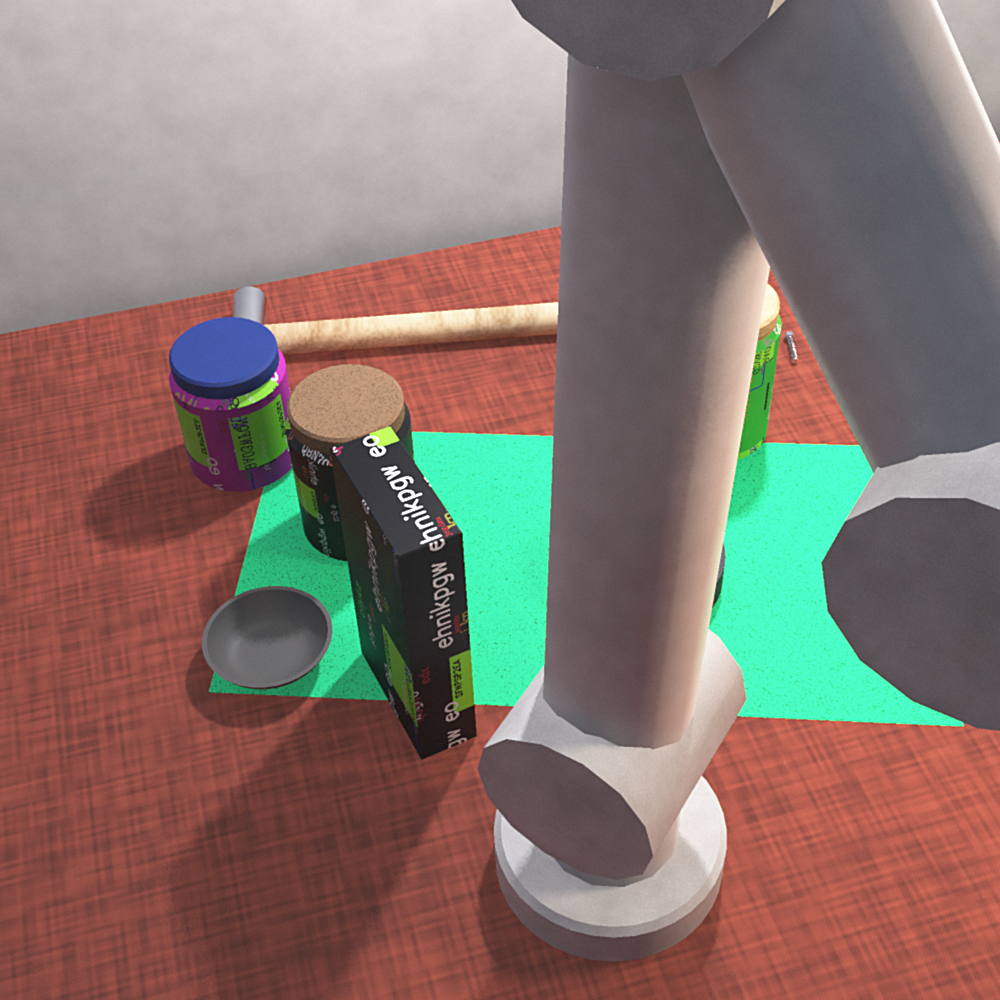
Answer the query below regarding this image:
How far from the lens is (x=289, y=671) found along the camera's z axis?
93.0 centimetres

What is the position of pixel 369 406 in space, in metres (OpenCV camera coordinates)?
(-0.084, -0.060, 0.936)

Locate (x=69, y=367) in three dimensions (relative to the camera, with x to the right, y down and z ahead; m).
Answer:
(-0.343, -0.106, 1.155)

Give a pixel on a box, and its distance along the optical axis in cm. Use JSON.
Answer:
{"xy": [407, 589], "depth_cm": 77.2}

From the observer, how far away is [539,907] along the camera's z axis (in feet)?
2.55

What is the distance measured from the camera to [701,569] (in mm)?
609

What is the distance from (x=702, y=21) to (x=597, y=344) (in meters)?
0.15

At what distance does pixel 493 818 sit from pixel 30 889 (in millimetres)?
269

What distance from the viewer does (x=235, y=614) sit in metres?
0.95

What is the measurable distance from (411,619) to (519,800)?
120 millimetres

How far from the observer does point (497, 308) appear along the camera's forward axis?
1152 millimetres

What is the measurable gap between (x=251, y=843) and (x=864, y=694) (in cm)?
38.7

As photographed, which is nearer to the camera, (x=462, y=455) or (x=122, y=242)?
(x=462, y=455)

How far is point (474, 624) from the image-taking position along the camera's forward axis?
0.96 metres

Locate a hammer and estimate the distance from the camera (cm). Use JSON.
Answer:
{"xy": [399, 326], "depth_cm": 114.3}

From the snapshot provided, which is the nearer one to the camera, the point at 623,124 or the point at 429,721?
the point at 623,124

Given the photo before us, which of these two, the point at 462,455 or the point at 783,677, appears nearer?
the point at 783,677

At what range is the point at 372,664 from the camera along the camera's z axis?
0.92 m

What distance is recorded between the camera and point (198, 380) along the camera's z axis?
3.209 ft
